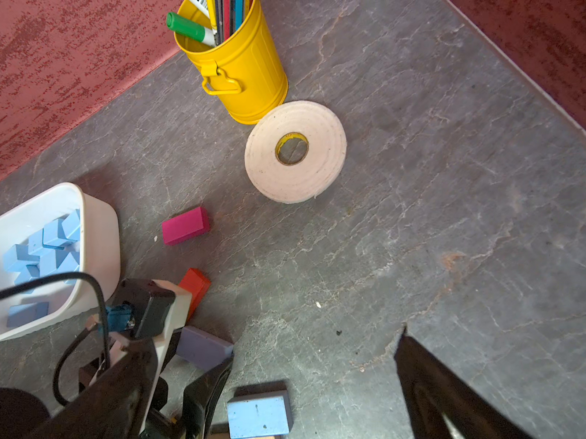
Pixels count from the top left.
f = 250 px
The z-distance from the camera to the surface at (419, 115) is 0.279 meters.
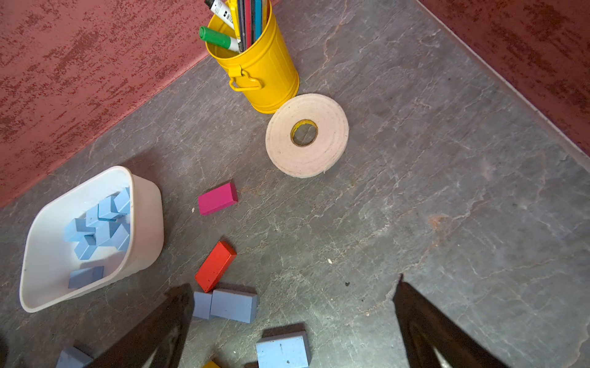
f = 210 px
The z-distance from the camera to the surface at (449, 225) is 0.229 meters.
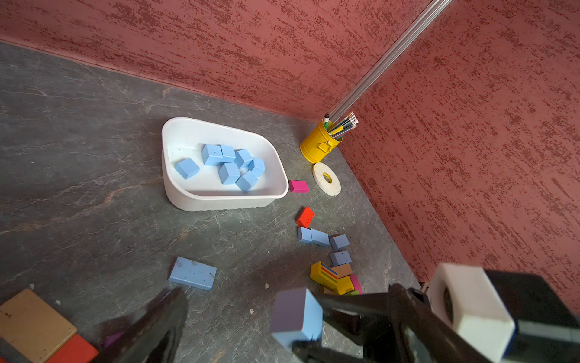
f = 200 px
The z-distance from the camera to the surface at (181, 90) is 0.500 meters.
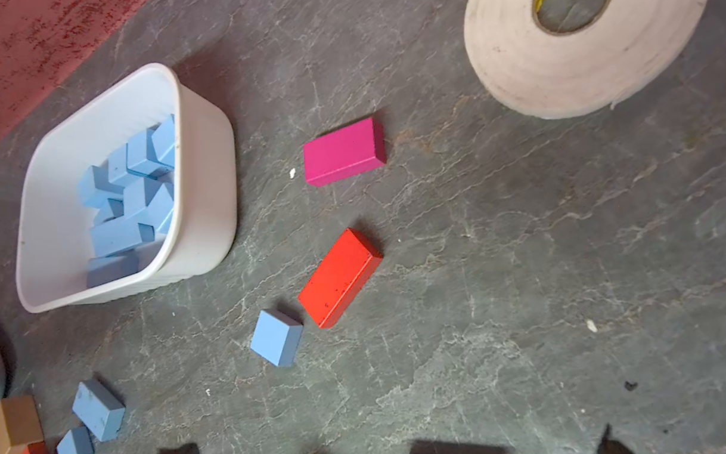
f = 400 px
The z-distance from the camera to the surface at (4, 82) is 0.607 meters.
